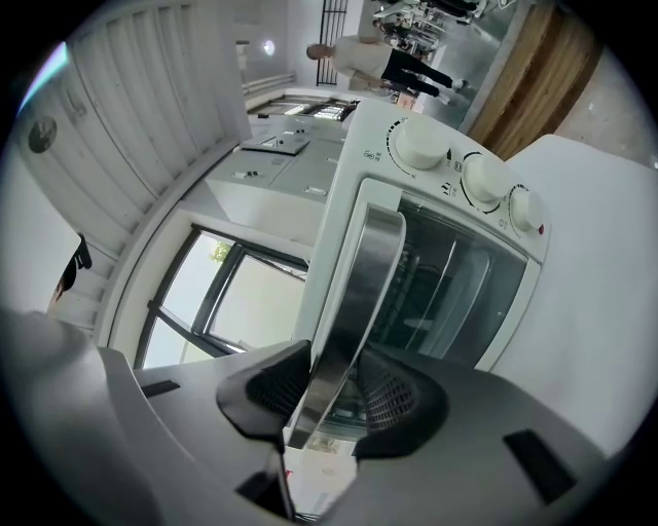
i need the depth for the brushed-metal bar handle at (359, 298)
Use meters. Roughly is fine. 0.08 m.
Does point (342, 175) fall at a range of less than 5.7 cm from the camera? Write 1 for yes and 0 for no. 0
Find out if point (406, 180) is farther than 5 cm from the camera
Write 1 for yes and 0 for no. 1
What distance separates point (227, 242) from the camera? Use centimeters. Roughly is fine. 133 cm.
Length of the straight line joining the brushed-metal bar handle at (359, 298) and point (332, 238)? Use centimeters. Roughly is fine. 6 cm.
